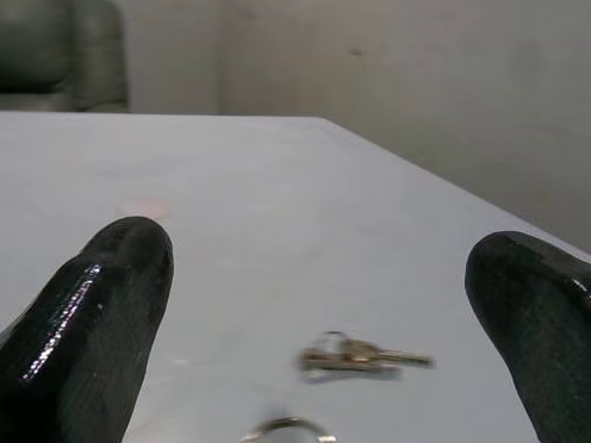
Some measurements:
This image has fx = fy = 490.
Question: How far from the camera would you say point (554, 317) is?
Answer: 75 millimeters

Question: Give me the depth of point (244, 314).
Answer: 323 millimeters

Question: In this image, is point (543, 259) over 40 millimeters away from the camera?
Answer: Yep

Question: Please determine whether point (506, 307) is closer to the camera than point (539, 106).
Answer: Yep

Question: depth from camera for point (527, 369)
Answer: 83 millimeters

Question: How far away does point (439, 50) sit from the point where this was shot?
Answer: 823 millimeters

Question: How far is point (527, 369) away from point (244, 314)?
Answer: 254 millimeters

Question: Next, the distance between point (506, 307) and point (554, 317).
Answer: 14 millimeters

